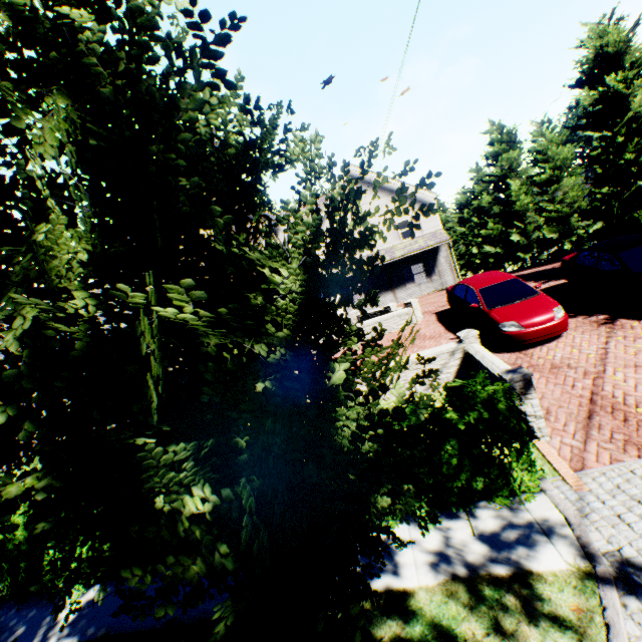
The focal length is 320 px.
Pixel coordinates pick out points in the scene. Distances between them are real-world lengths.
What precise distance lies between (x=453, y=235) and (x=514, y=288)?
34835 mm

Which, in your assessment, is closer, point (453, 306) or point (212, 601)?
point (212, 601)

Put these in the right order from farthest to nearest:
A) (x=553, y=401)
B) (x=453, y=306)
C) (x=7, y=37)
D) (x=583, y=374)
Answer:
1. (x=453, y=306)
2. (x=583, y=374)
3. (x=553, y=401)
4. (x=7, y=37)

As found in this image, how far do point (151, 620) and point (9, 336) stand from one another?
5.90 metres

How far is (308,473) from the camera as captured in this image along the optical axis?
62.1 inches

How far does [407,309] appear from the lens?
13.3 metres

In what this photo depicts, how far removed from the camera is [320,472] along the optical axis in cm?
186

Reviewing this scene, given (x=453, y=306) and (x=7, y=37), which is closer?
(x=7, y=37)

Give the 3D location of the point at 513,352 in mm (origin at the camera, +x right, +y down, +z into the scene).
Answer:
(5484, 902, 9164)

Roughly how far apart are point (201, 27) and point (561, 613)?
18.5 feet

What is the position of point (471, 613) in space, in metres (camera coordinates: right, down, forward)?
(1.67, 3.24, 3.56)

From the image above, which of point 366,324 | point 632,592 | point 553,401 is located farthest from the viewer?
point 366,324

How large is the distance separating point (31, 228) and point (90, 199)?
16.3 inches

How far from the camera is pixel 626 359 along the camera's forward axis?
724 cm

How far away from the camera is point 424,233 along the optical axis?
24719mm

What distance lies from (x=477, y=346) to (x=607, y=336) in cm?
352

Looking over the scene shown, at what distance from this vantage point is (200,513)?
2113 millimetres

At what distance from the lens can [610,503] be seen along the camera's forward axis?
14.3ft

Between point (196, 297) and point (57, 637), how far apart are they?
299 inches

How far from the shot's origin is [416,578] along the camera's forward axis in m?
4.17

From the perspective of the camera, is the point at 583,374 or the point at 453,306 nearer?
the point at 583,374

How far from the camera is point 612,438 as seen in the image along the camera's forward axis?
215 inches

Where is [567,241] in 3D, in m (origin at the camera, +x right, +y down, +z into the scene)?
(15.24, -4.93, 19.86)
